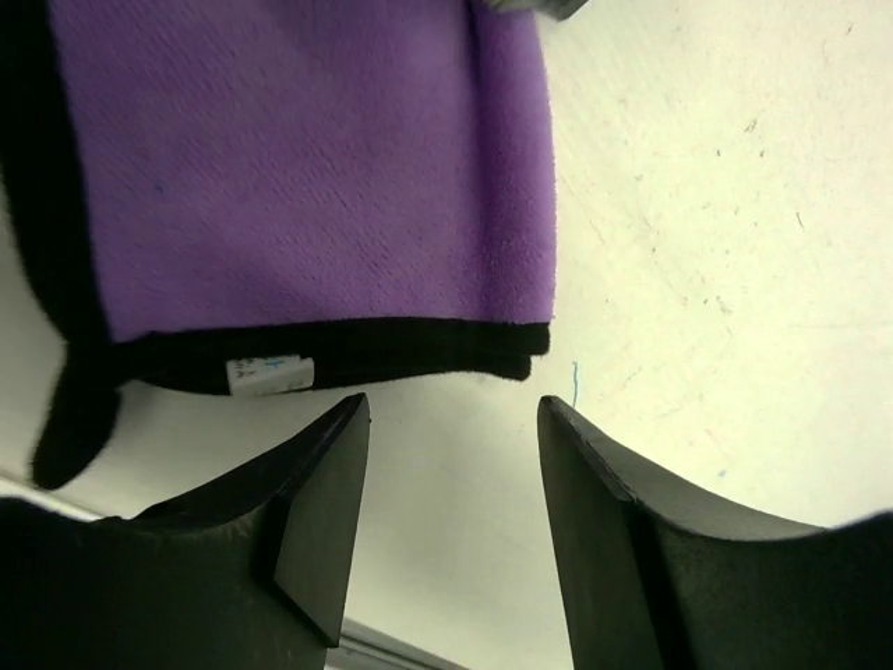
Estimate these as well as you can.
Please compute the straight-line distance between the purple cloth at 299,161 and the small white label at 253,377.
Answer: 6.1 cm
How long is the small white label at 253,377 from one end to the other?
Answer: 2.3 cm
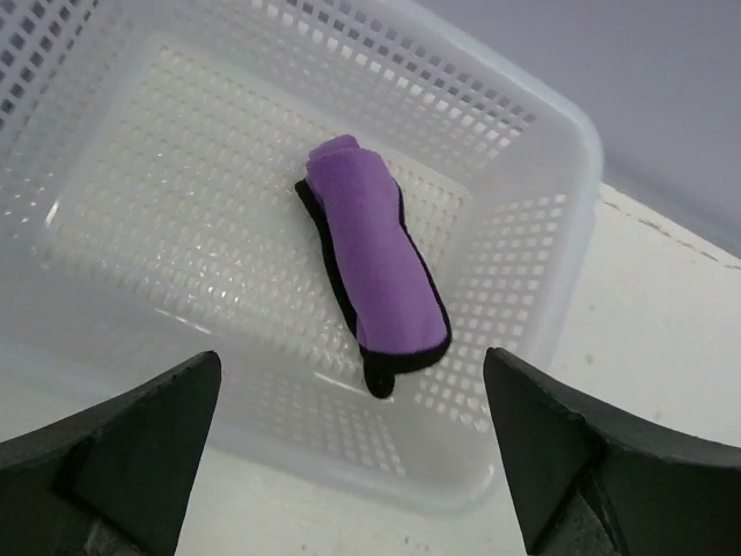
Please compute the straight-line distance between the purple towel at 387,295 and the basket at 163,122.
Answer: 19.7 cm
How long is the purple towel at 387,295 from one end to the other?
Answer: 15.8 cm
